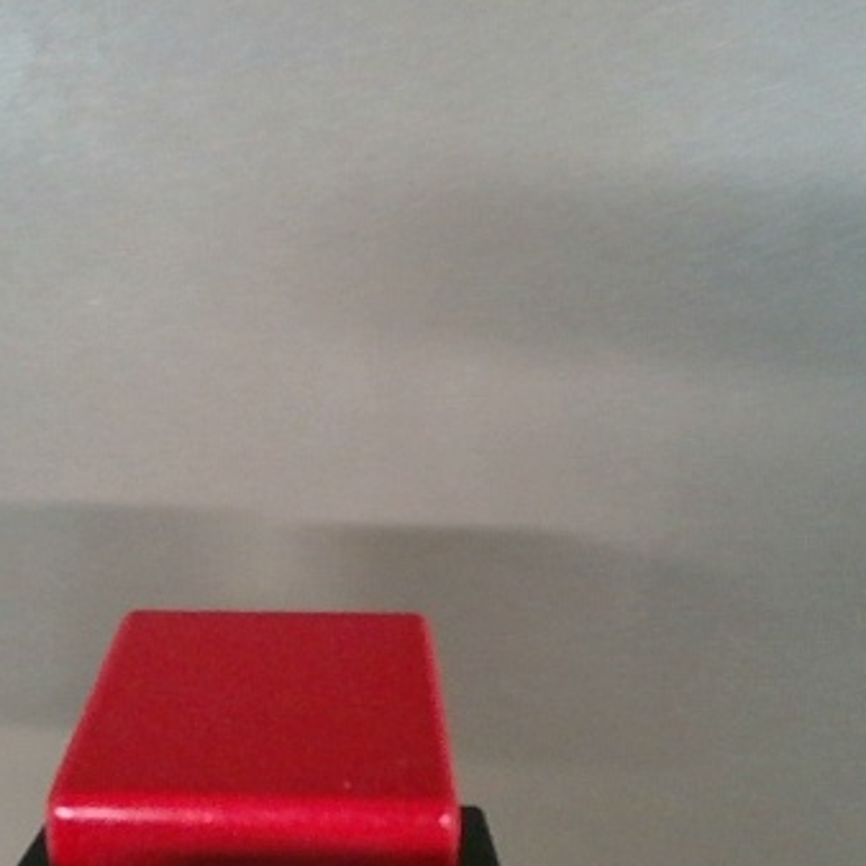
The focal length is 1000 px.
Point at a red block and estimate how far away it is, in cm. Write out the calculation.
Pixel: (252, 828)
Edge pixels: (49, 849), (457, 849)
Apparent size = 457 - 49 = 408 px
Actual size ≈ 4.9 cm
Depth = focal length · actual size / apparent size = 1000 · 4.9 / 408 = 12.0 cm
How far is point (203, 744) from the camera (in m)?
0.128
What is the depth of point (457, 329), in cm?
20.7
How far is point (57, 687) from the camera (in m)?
0.240
